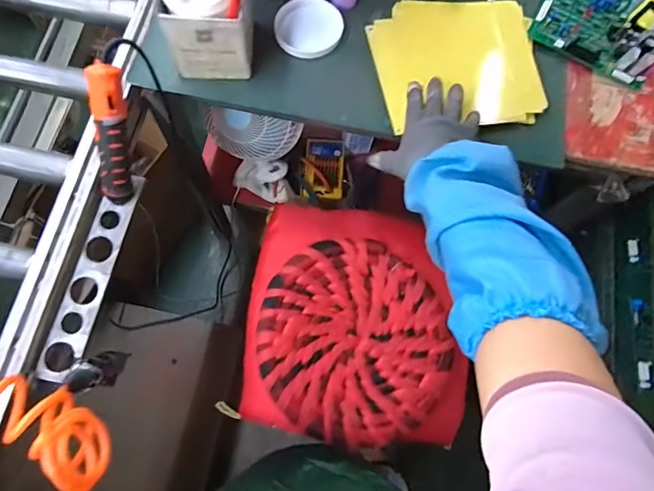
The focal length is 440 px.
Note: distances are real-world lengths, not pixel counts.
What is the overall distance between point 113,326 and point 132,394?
0.182 metres

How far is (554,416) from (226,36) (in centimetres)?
53.1

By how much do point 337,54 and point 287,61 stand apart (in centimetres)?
7.4

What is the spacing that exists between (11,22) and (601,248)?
1.901 metres

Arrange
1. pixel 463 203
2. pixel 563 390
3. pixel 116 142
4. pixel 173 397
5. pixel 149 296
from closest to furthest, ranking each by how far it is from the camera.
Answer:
pixel 563 390, pixel 463 203, pixel 116 142, pixel 173 397, pixel 149 296

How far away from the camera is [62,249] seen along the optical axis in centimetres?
57.1

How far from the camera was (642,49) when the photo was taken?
2.150 ft

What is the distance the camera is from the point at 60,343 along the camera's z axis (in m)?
0.567

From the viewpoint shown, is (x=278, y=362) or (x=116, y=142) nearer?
(x=116, y=142)

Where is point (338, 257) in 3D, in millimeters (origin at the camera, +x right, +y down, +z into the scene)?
(16, 19, 721)

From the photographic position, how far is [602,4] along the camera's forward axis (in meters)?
0.701

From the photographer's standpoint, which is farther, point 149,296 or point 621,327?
point 149,296

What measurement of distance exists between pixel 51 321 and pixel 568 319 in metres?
0.583

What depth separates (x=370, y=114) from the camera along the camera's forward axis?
627mm

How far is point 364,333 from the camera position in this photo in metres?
0.709

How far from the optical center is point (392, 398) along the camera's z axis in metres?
0.684

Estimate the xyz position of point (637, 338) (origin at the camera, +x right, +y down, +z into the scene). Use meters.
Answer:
(0.497, 0.150, 0.757)

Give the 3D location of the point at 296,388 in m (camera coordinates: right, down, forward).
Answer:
(-0.047, 0.215, 0.663)

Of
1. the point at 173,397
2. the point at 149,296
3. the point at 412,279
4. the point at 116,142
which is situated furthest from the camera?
the point at 149,296

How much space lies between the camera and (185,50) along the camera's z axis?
0.576 metres

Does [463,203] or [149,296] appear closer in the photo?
[463,203]

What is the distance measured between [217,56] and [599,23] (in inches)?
22.22

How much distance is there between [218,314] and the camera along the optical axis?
1.242 m
